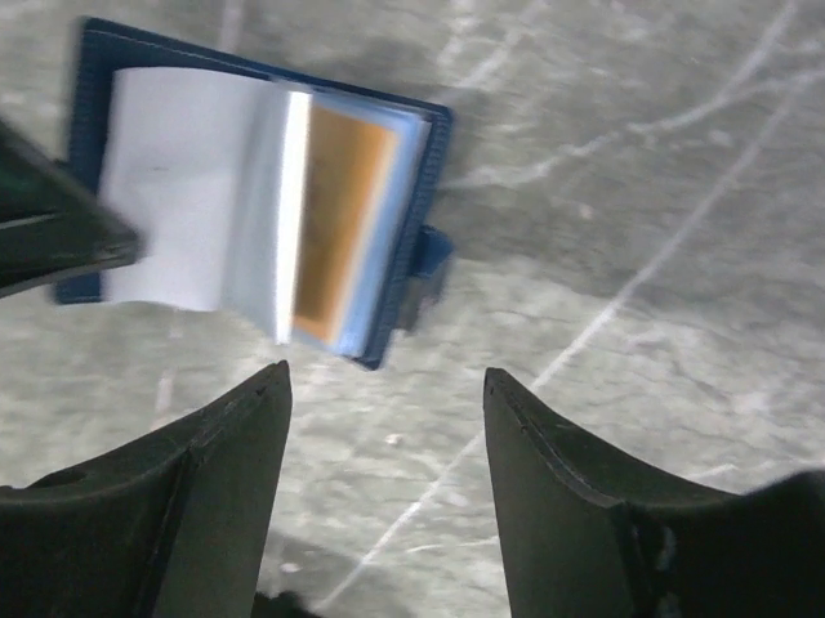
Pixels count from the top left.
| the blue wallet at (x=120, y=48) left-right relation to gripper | Left |
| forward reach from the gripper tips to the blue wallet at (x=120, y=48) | 3.9 inches |
